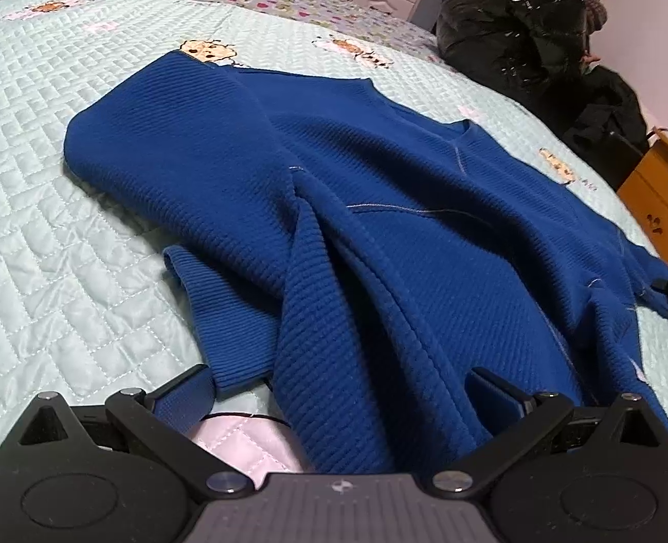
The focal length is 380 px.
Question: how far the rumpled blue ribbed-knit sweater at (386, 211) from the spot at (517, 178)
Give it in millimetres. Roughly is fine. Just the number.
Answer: 247

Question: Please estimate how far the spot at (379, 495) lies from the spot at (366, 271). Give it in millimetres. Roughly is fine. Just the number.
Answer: 107

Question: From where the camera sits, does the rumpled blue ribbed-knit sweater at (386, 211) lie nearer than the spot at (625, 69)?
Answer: yes

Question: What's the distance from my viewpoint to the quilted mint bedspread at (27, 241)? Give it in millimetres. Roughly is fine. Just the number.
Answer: 148

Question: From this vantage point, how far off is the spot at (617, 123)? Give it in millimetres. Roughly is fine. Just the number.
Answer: 1050

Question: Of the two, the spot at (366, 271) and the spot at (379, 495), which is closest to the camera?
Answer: spot at (379, 495)

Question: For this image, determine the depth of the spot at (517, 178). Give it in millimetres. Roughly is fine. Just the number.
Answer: 400

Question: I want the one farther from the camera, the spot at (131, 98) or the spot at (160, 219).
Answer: spot at (131, 98)

